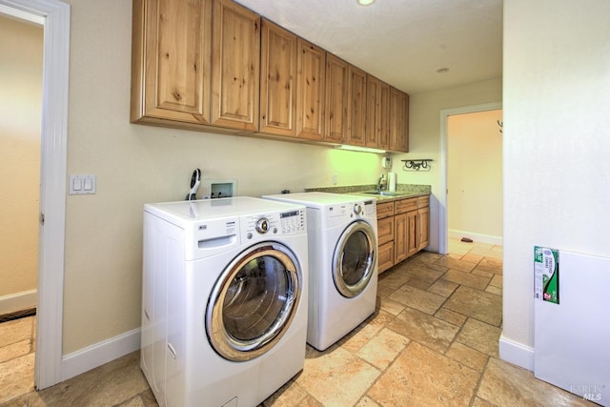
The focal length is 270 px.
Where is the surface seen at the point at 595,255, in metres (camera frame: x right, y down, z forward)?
(1.51, 0.27, 1.40)

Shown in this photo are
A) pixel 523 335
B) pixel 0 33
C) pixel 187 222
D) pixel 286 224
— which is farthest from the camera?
pixel 0 33

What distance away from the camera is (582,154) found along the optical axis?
4.67 ft

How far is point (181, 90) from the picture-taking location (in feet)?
5.28

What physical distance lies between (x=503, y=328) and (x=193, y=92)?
246 centimetres

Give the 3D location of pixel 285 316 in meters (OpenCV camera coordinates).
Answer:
(-0.10, 0.58, 1.38)

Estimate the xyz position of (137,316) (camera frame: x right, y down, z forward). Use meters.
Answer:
(-1.11, 0.75, 1.78)

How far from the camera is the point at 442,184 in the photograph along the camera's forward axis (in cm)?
382

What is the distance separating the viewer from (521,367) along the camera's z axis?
5.32ft

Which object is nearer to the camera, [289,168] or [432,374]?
[432,374]

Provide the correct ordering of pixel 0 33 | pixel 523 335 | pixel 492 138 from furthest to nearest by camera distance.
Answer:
1. pixel 492 138
2. pixel 0 33
3. pixel 523 335

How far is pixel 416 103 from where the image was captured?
13.2ft

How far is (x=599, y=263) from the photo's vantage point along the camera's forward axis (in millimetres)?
1373

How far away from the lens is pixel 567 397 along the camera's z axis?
1405mm

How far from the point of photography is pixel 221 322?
1.12 meters

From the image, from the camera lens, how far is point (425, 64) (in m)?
2.93

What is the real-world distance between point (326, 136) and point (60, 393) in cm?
250

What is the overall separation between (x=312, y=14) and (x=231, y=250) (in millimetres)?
1855

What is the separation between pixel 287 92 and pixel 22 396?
243 centimetres

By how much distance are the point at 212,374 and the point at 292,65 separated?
218 centimetres

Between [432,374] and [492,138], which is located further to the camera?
[492,138]

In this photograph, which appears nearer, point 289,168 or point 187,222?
point 187,222

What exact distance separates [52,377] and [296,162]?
227 cm
